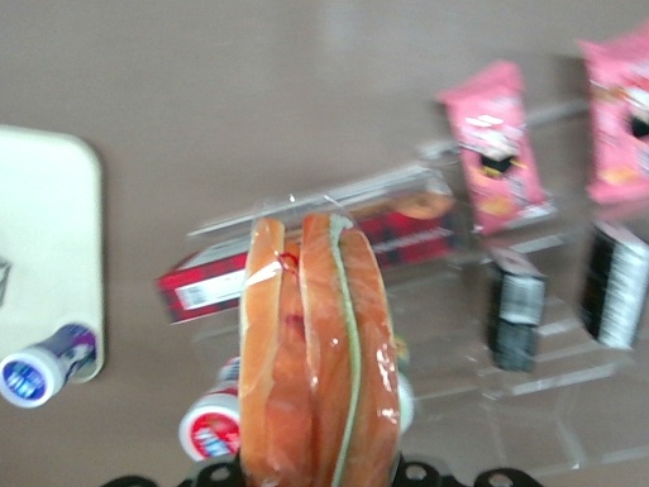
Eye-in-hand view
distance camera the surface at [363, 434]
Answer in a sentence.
Along the camera's viewing axis, the surface at [363, 434] is 10.8 centimeters out.
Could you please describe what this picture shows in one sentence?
A wrapped bread item is close to the camera above a grey-brown surface holding a red plaid box, pink packets, small black packages, white-capped bottles and a pale tray.
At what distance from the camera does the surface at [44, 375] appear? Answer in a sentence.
Relative to the camera, the surface at [44, 375] sits at a depth of 47.0 centimeters.
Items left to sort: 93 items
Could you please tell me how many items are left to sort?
93 items
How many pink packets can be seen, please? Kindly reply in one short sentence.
There are two pink packets.
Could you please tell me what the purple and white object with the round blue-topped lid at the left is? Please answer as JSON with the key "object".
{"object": "bottle"}
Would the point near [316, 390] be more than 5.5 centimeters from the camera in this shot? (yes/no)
Yes.
